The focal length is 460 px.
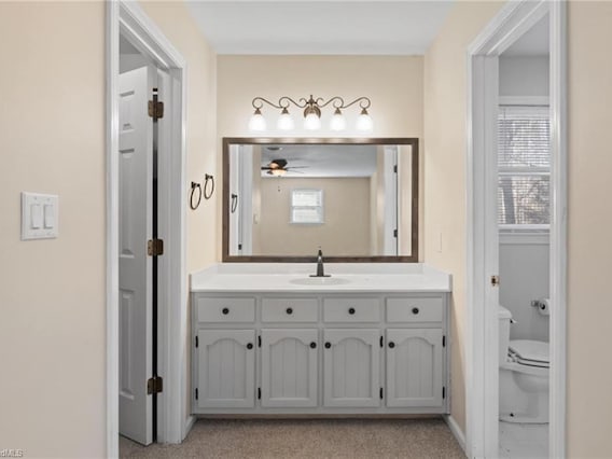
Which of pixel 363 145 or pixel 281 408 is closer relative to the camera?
pixel 281 408

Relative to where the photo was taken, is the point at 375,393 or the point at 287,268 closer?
the point at 375,393

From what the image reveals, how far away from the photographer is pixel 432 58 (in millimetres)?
2924

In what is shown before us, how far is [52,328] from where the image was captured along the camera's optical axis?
1.25 metres

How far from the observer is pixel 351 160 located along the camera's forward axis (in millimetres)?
3210

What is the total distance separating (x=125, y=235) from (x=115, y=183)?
39.1 inches

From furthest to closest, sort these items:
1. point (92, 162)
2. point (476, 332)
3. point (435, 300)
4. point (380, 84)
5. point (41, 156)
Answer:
1. point (380, 84)
2. point (435, 300)
3. point (476, 332)
4. point (92, 162)
5. point (41, 156)

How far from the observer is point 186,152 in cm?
250

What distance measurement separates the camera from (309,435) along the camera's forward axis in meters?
2.54

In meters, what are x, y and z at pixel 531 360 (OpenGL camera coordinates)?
(1.32, -0.76, -2.65)

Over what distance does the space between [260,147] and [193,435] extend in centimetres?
186

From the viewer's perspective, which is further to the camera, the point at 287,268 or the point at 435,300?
the point at 287,268

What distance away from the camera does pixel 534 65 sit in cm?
314

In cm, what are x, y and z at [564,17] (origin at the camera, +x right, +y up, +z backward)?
(77, 63, -135)

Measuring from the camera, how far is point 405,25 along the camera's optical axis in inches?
106

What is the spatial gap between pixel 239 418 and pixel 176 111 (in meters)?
1.78

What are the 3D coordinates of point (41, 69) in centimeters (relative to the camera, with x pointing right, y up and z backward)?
(-67, 41, -120)

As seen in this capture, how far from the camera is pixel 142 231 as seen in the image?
239cm

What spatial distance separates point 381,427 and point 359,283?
83 cm

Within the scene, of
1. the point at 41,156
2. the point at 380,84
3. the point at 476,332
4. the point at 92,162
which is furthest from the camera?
the point at 380,84

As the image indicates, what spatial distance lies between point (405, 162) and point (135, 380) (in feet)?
7.05

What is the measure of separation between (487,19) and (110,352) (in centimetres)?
200

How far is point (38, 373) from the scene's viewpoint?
120 centimetres
